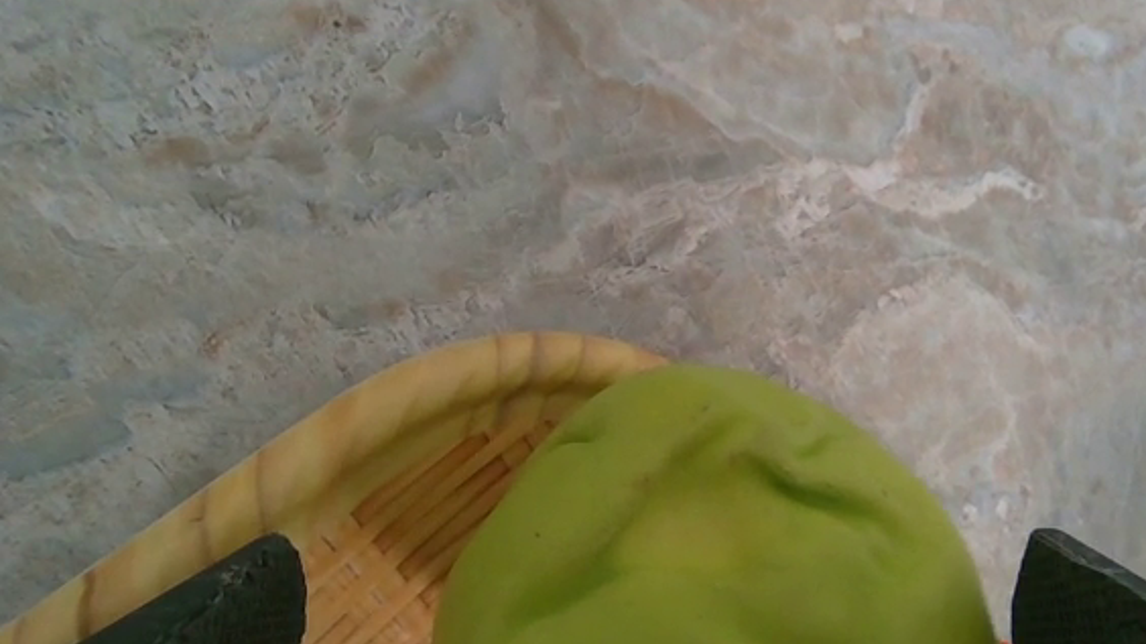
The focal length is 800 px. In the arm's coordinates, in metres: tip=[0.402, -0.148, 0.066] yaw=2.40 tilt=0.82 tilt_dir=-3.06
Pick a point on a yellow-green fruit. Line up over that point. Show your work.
Yellow-green fruit: pixel (712, 594)
Where the gripper would land: (658, 576)
Offset right in the image ≈ -0.001 m
Offset up in the image ≈ 0.000 m
Image right, in the arm's axes = (cos(yaw), sin(yaw)) = (cos(2.40), sin(2.40)) = (-0.737, 0.675)
Image up, in the arm's axes = (-sin(yaw), cos(yaw)) = (-0.675, -0.737)
Move = offset right · image right + offset up · image up = -0.001 · (-0.737, 0.675) + 0.000 · (-0.675, -0.737) = (0.001, -0.001) m
Goal = tip + move = (0.402, -0.148) + (0.001, -0.001) = (0.403, -0.149) m
Distance to move = √(0.001² + (-0.001)²) = 0.001 m
Lined up already (within 0.02 m)? 0.001 < 0.02, so yes
